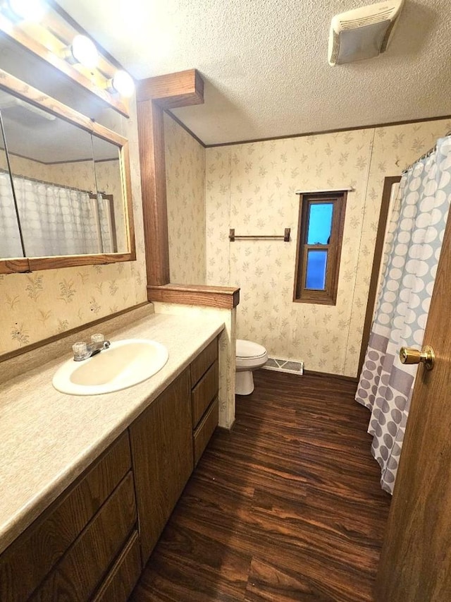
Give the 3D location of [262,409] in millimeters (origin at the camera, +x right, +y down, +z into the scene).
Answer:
(292, 856, 1957)

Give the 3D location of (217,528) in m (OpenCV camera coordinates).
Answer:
(-0.04, 1.06, 1.16)

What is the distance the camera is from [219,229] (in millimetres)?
2496

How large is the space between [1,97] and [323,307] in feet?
7.74

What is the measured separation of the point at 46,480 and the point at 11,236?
2.45ft

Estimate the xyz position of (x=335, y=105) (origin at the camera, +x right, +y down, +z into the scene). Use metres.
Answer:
(0.74, -1.32, 1.68)

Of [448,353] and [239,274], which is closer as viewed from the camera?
[448,353]

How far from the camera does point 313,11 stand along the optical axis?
40.0 inches

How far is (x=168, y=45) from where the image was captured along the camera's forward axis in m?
1.19

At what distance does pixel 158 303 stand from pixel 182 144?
1310 mm

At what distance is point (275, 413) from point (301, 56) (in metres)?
2.20

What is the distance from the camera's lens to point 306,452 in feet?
5.14

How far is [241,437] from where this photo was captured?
169 centimetres

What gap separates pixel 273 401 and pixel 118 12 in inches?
95.3

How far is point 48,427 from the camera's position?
0.68m

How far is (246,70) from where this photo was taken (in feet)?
4.40

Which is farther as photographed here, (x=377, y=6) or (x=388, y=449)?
(x=388, y=449)

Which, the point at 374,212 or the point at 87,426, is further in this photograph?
the point at 374,212

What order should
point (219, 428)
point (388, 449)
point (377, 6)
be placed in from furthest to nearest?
point (219, 428), point (388, 449), point (377, 6)

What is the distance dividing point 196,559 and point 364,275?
219cm

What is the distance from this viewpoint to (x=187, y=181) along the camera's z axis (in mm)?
2104

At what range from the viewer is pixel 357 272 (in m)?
2.19

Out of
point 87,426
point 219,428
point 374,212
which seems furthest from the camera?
point 374,212
